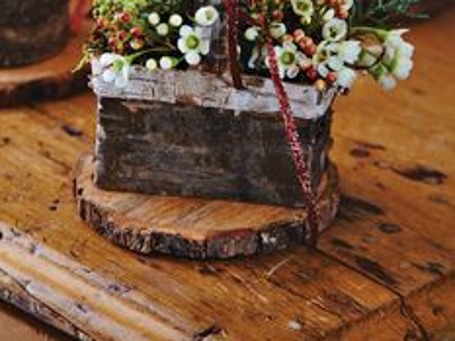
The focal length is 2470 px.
The rustic wooden basket at pixel (209,110) has a depth from the camera of 1048mm.
Along the camera's viewing axis, the spot at pixel (182,92) is 1045mm out.
Relative to the camera, the white flower cluster at pixel (319,26) sits at a depth of 1037mm.
The range from the camera to the tree ring on wood slice at pixel (196,221) is 1052mm.
The estimated distance from the white flower cluster at pixel (319,26) to the tree ring on wood slice at pixel (196,221) is 99mm.
The rustic wooden basket at pixel (209,110) and the spot at pixel (73,117) are 158mm apart.
From the look of it, the spot at pixel (102,188) is 1077mm from the camera.
The real-world distance between the spot at pixel (102,188) and the spot at pixel (182,92) is approximately 65mm.
